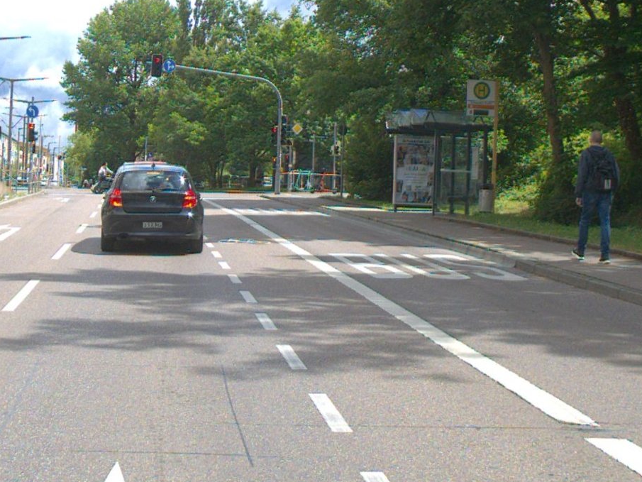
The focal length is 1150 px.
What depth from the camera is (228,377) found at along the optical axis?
824 centimetres

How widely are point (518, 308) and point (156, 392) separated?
20.5ft

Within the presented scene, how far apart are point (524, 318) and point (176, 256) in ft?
25.1

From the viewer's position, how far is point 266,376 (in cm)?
828

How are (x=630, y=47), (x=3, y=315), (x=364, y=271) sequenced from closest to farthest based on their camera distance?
(x=3, y=315), (x=364, y=271), (x=630, y=47)

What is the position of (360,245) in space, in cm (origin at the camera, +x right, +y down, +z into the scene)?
(70, 8, 2139)

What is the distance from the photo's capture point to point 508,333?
10.9 meters

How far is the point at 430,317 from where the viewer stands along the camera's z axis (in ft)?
39.0

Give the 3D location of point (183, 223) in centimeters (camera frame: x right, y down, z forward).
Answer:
(-218, -25, 1815)

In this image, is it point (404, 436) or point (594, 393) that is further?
point (594, 393)

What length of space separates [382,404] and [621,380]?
2.17m

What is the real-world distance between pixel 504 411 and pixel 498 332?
3592mm

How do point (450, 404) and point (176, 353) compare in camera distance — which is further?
point (176, 353)

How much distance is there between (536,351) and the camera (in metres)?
9.88

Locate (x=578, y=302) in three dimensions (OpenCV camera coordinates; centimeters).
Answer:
(290, 65, 1352)

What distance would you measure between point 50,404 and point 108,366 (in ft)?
4.46

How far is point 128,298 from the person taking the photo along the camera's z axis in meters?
12.5

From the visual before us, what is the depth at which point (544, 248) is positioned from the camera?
19.7 metres

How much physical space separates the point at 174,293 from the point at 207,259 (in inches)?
188

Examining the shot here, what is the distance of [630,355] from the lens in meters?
9.93

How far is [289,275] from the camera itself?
15.7 meters

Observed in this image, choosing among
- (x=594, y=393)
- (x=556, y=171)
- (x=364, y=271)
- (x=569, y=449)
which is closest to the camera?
(x=569, y=449)

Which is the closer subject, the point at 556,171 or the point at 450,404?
the point at 450,404
